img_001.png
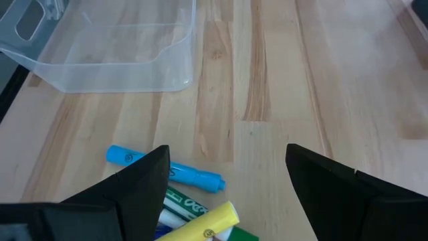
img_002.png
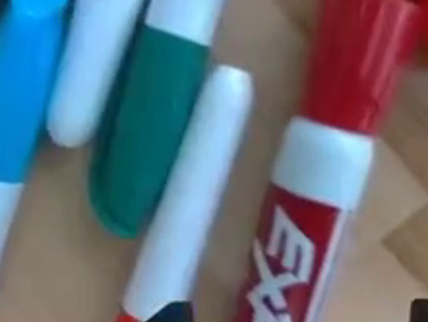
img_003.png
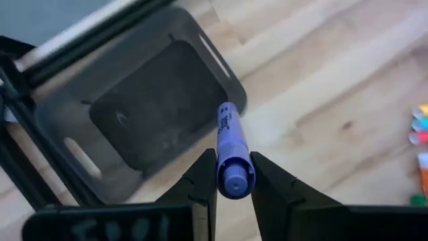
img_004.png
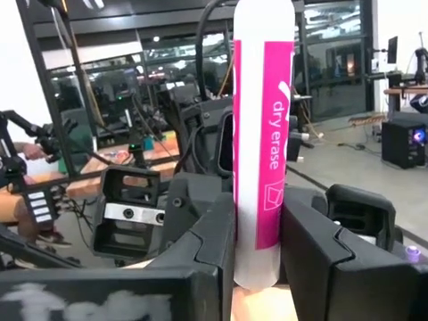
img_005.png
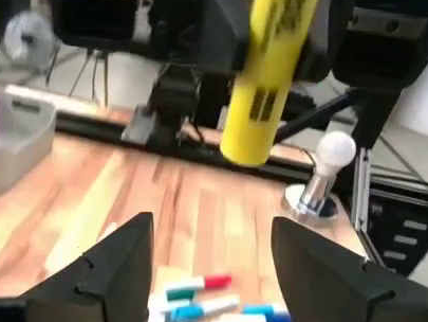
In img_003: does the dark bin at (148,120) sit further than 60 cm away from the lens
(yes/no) no
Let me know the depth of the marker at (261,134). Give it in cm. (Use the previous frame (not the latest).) 8.1
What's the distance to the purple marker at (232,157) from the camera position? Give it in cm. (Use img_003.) 9.2
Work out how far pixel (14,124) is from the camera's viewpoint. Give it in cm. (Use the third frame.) 29.8
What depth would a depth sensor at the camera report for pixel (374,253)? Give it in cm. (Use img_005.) 55.8
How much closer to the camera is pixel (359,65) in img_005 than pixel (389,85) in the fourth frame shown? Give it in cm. 329.7
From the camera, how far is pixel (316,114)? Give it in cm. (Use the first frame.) 24.8
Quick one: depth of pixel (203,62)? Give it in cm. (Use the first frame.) 29.0
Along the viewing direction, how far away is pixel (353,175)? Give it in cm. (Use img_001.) 7.2
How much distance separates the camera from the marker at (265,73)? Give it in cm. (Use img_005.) 10.2
